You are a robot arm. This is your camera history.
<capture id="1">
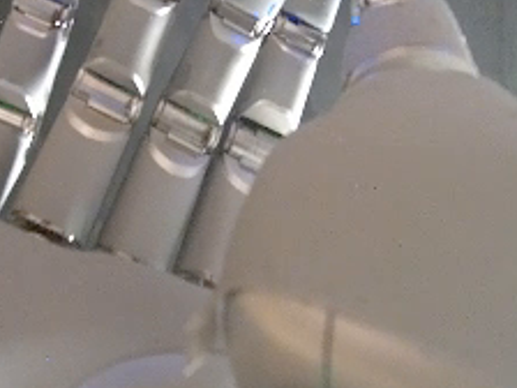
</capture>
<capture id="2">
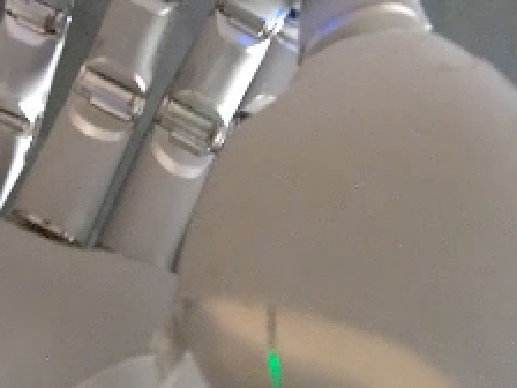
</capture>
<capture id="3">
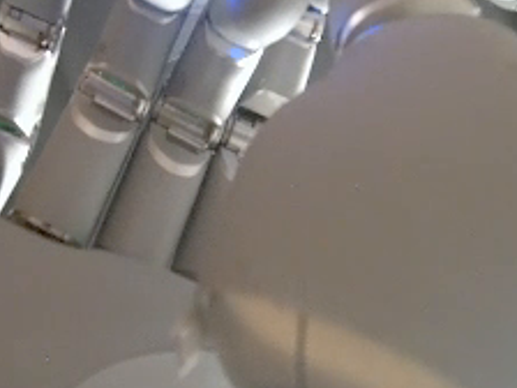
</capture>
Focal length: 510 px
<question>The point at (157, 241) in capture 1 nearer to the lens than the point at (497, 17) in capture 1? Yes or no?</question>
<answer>yes</answer>
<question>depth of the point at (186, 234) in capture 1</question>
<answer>117 millimeters</answer>
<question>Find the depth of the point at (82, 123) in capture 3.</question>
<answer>105 millimeters</answer>
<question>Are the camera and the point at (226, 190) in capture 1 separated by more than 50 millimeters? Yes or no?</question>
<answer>yes</answer>
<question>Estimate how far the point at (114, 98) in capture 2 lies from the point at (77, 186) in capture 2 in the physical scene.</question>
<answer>21 millimeters</answer>
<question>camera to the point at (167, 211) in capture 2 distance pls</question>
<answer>111 millimeters</answer>
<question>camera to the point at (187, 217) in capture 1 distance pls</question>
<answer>117 millimeters</answer>
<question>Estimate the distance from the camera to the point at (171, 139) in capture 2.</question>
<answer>114 millimeters</answer>
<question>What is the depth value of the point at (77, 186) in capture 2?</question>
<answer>103 millimeters</answer>
